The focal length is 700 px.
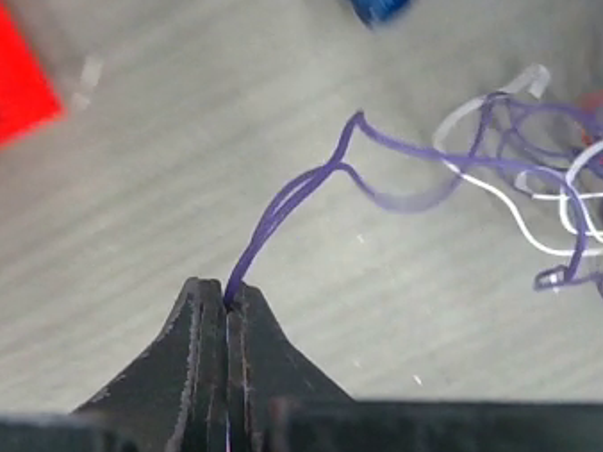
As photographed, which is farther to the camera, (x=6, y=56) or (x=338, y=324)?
(x=338, y=324)

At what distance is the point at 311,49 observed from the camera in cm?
31.5

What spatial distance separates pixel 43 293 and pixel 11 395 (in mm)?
58

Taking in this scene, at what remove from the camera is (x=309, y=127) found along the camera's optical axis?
1.061ft

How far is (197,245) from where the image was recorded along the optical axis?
0.333 m

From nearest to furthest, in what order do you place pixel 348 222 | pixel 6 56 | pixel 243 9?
1. pixel 6 56
2. pixel 243 9
3. pixel 348 222

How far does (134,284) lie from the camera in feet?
1.104

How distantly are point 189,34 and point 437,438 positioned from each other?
0.299 meters

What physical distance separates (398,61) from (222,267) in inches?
4.95

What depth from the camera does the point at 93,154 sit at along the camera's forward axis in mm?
321

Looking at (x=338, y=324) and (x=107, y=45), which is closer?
(x=107, y=45)

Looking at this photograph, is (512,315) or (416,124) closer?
(416,124)

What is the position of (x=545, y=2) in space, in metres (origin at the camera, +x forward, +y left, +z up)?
(0.316, -0.107, 0.099)

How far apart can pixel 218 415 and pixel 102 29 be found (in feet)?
0.870

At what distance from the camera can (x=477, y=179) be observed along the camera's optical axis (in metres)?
0.333

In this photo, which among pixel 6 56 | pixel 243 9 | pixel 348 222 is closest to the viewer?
pixel 6 56

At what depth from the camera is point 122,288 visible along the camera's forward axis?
0.337 m

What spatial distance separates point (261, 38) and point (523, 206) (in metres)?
0.145

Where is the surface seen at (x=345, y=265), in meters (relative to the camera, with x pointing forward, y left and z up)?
(0.340, -0.020, -0.019)

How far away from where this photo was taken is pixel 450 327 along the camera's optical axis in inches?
13.76

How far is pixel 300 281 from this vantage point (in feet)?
1.116

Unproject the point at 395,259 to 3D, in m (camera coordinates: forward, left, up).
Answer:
(0.340, -0.044, -0.016)

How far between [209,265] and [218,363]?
0.792 feet
